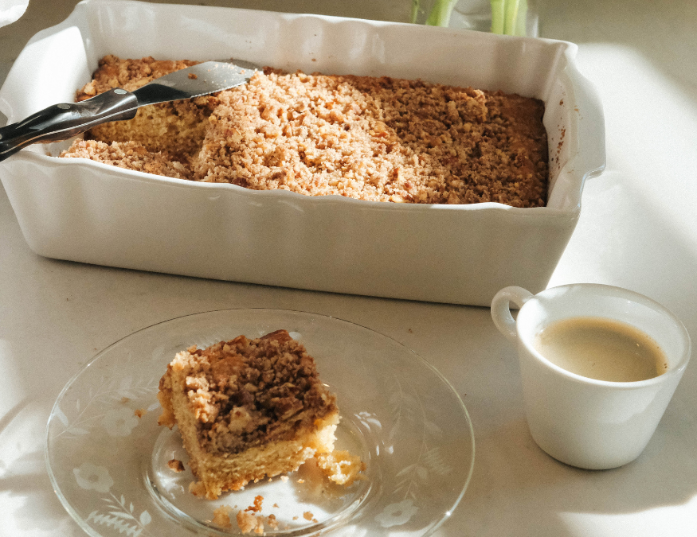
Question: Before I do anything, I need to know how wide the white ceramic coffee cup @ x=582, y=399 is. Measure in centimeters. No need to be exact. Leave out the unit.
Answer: 8

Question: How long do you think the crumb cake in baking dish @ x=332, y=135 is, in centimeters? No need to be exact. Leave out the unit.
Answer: 27

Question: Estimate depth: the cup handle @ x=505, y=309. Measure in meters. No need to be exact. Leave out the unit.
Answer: 0.52

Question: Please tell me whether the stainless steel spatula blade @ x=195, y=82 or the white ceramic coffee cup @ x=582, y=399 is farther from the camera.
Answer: stainless steel spatula blade

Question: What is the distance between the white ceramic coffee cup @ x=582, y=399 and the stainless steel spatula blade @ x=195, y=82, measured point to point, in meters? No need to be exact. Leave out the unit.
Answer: 0.32

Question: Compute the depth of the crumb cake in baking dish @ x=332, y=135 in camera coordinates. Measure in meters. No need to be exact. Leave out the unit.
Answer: 0.62

